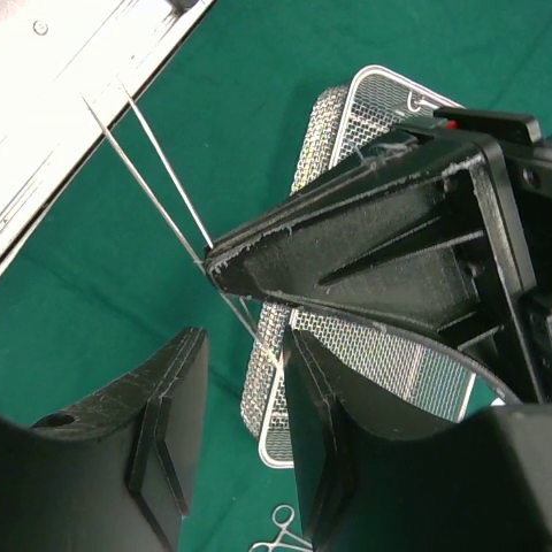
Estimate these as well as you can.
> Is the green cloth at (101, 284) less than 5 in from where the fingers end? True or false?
false
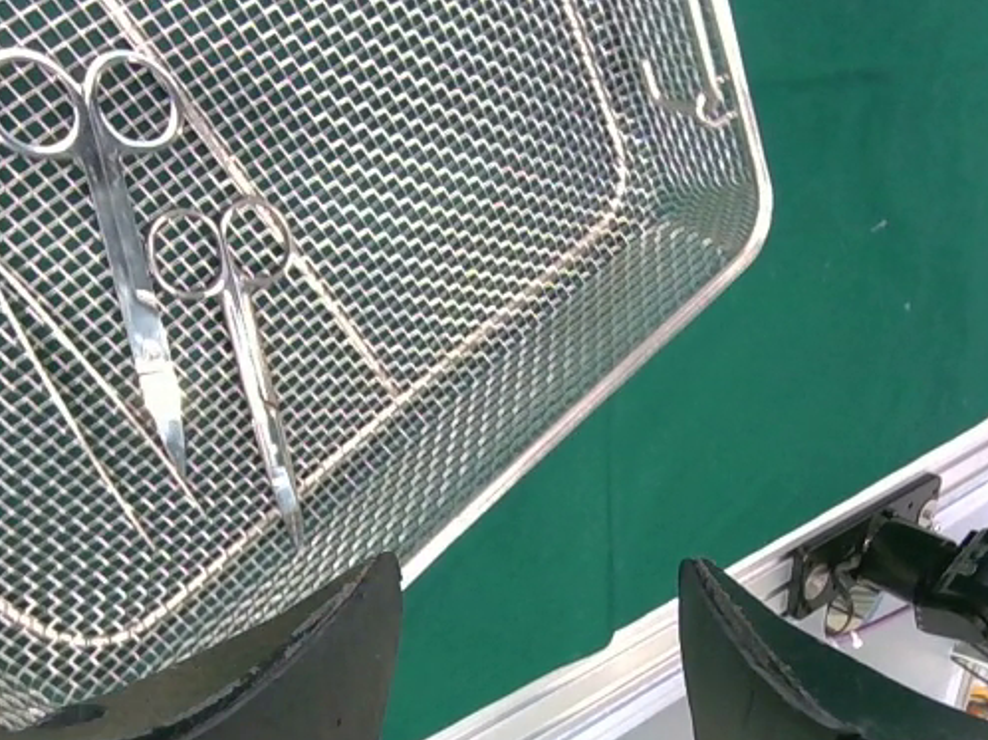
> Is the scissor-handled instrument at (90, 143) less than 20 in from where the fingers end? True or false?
true
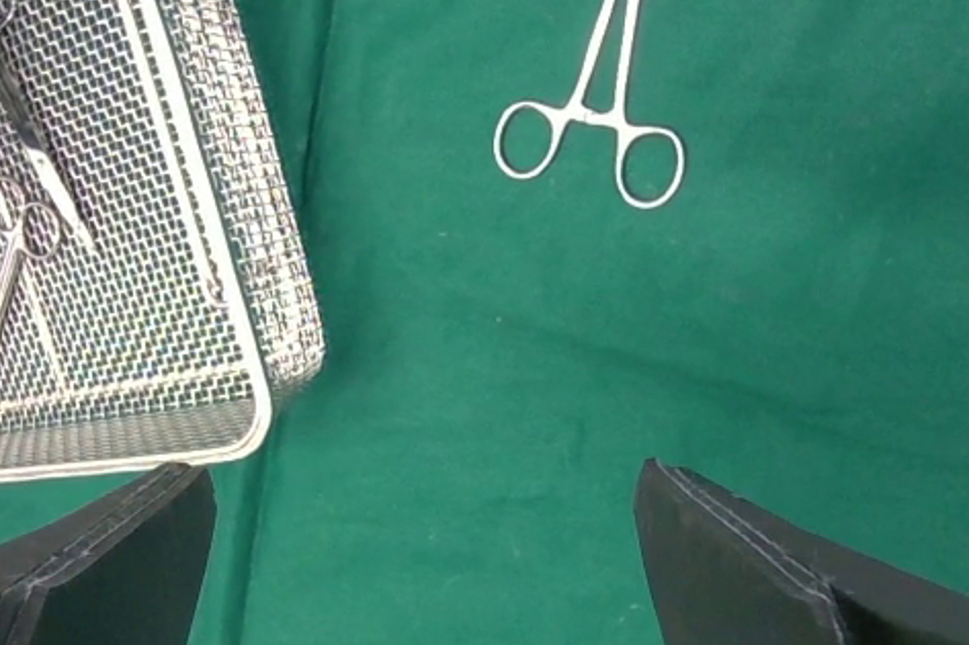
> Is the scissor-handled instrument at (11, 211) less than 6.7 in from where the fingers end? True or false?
false
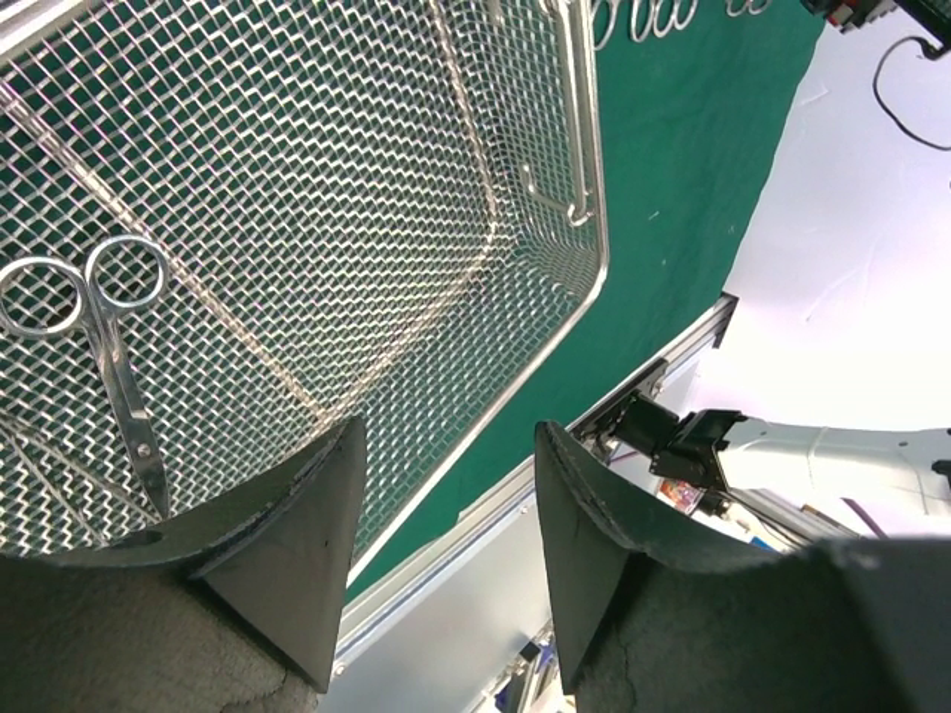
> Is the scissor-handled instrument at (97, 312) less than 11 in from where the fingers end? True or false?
true
